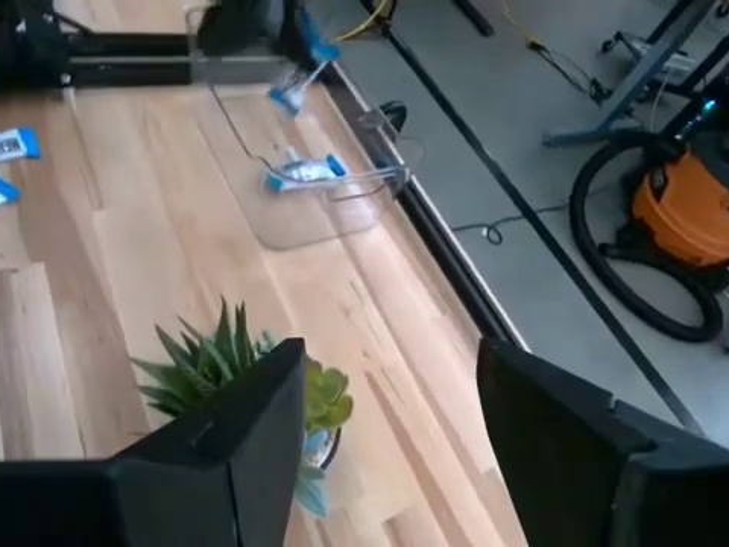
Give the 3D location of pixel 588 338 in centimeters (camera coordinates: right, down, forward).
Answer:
(81.2, 23.4, 180.4)

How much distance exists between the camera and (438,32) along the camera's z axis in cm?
285.0

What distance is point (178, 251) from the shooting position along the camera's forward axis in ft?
1.469

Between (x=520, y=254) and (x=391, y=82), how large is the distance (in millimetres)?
1065

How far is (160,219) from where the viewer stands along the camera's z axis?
0.460 metres

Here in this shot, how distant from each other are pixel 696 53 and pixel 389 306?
3766 mm

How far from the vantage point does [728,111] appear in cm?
234.4

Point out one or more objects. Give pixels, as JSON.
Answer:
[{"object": "small green plant", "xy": [237, 373]}]

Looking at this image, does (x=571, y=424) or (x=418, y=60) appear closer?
(x=571, y=424)

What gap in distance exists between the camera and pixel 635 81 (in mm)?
2471

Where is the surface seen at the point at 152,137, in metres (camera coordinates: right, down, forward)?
(-0.225, -0.144, 0.515)

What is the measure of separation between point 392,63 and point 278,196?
89.49 inches

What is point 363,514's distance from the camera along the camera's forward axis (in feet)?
1.217

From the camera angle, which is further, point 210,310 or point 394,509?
point 210,310

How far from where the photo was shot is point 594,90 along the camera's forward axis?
10.062 ft

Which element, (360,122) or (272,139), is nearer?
(272,139)

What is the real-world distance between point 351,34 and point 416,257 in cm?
233.2

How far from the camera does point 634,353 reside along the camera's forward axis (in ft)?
6.035
